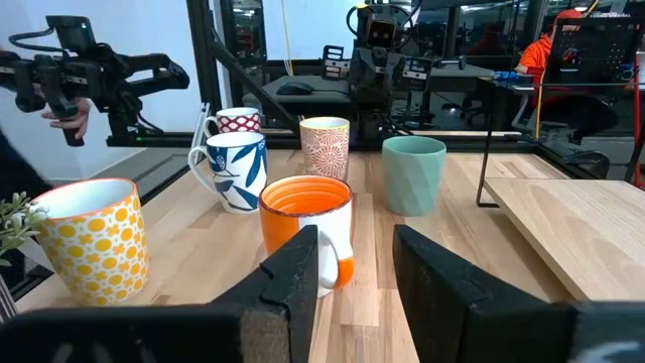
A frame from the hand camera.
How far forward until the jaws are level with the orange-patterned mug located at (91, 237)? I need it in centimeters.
14.6
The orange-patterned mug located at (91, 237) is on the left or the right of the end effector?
left
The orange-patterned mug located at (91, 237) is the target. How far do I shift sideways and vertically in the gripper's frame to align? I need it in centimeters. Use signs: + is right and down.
(-21.4, 8.5)
